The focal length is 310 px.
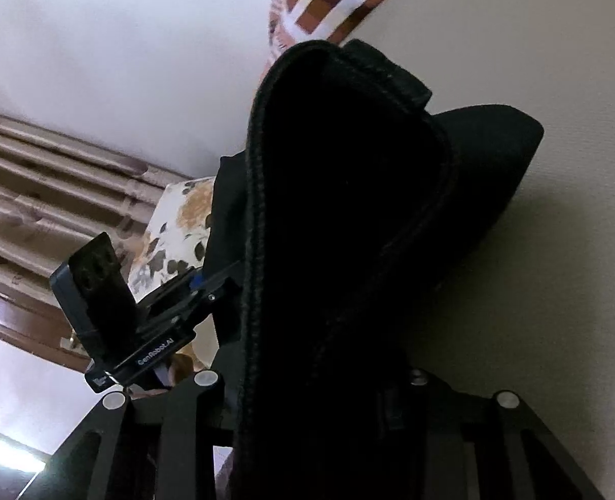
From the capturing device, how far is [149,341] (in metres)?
0.19

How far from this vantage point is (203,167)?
1.27m

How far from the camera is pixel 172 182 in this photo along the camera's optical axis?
1272mm

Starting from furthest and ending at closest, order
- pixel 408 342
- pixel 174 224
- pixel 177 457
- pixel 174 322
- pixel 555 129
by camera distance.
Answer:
1. pixel 174 224
2. pixel 174 322
3. pixel 408 342
4. pixel 555 129
5. pixel 177 457

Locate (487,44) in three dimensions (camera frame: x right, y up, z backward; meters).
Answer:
(0.126, 0.141, -0.155)

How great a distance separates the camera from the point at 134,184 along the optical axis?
1169mm

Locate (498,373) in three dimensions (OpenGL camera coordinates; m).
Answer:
(0.083, -0.055, -0.111)

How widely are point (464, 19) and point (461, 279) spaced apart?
21.0cm

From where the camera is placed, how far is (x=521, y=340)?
0.350 feet

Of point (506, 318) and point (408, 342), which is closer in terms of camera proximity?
point (506, 318)

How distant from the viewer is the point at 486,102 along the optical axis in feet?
0.50

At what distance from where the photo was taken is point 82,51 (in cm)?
62.9

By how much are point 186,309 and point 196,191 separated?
867 mm

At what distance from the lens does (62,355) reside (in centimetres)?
102.1

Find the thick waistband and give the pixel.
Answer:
(350, 199)

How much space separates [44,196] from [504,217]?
148.5 cm

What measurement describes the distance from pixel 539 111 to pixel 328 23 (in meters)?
0.36

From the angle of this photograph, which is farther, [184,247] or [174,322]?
[184,247]

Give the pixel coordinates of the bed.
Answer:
(588, 300)
